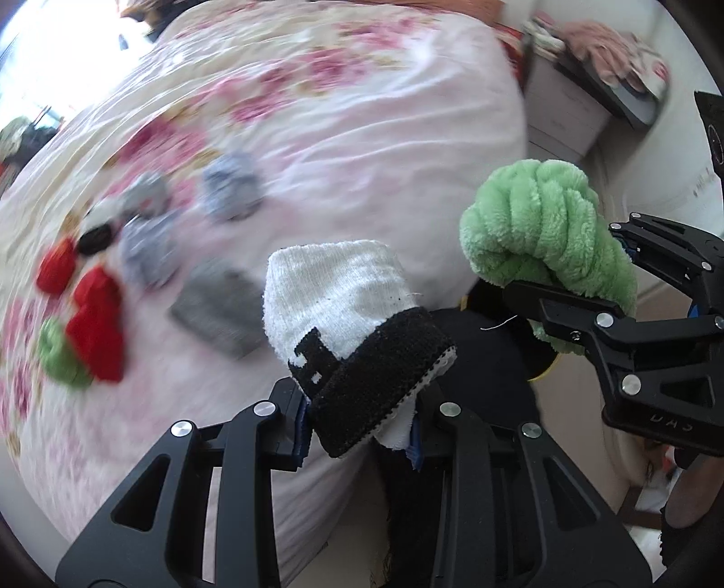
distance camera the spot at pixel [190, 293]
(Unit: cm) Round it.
18 centimetres
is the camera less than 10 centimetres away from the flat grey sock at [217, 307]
nope
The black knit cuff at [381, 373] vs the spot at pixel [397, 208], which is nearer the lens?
the black knit cuff at [381, 373]
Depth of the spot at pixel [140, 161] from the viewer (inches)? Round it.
11 inches
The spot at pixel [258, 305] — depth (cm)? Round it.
18 centimetres
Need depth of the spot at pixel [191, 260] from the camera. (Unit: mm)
221 millimetres
